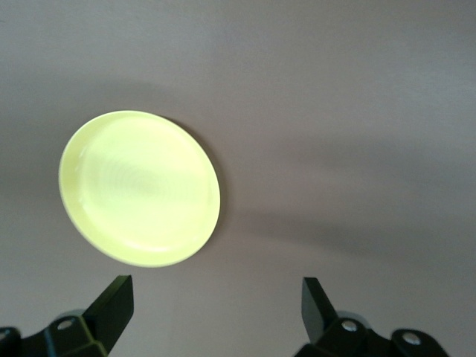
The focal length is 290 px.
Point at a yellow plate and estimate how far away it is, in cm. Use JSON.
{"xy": [139, 189], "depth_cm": 32.9}
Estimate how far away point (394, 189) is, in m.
0.298
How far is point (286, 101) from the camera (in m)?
0.285
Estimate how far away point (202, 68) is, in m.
0.284
